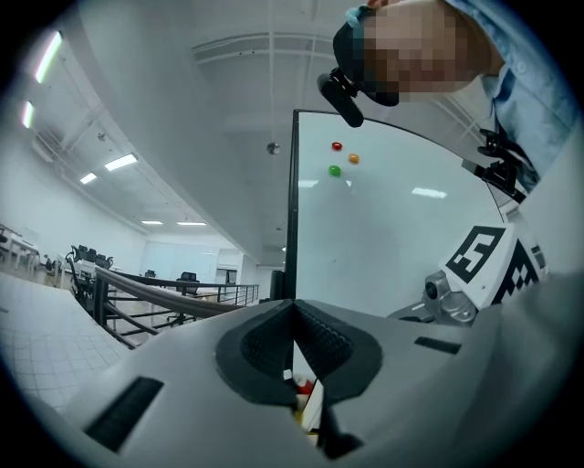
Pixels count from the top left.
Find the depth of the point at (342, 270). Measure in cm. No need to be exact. 22
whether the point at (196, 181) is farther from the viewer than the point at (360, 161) Yep
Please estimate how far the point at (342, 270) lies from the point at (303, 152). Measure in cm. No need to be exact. 29
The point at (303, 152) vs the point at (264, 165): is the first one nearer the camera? Yep
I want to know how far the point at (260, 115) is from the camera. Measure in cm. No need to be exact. 173
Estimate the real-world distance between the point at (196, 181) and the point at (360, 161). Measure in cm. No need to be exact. 214
